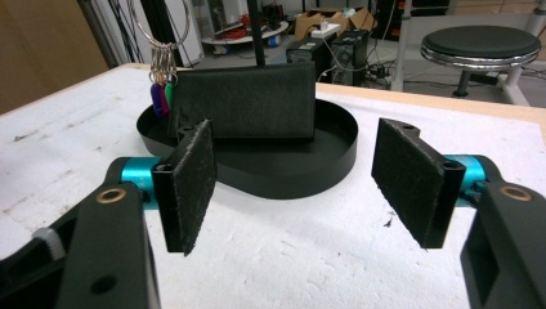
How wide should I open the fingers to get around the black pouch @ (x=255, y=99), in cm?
Roughly 8.7cm.
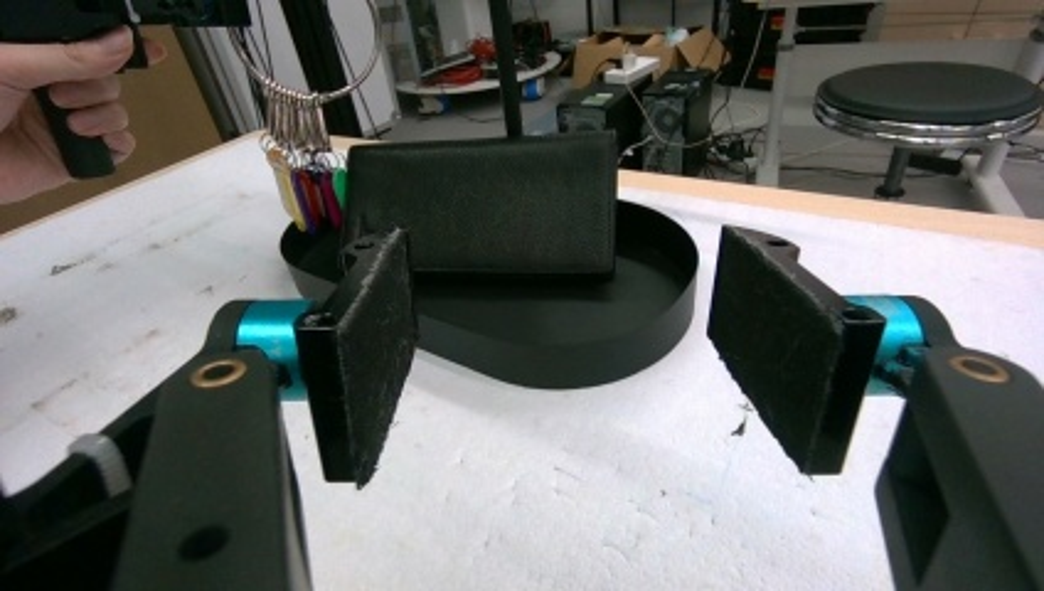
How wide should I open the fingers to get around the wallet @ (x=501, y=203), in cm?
Roughly 8.8cm.
